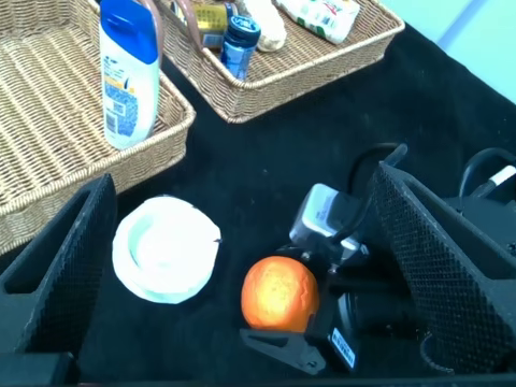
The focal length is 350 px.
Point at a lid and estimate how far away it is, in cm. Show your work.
Position in the image: (128, 26)
Edge pixels: (105, 32), (155, 32)
Size in pixels = 155 − 105 = 50 px
Physical size ≈ 4.2 cm
Depth = focal length × physical size / size in pixels = 350 × 4.2 / 50 = 29.4 cm
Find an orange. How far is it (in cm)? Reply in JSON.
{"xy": [281, 286], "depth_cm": 29.9}
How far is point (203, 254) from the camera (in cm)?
33.9
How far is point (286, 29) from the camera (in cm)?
61.2
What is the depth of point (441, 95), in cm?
62.2
